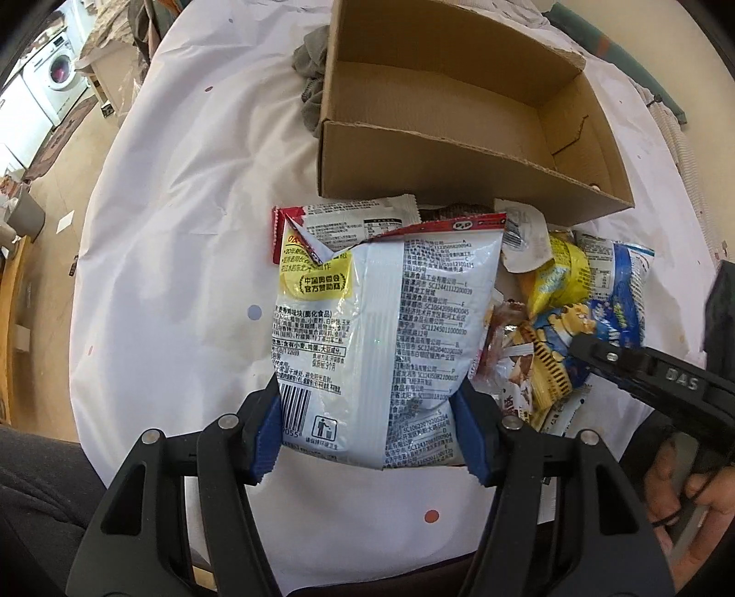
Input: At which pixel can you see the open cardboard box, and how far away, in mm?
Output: 459,183, 176 mm
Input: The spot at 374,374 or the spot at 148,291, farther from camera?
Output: the spot at 148,291
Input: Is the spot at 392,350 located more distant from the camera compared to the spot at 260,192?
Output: no
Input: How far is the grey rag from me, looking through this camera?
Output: 232 mm
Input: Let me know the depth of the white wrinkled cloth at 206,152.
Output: 209 mm
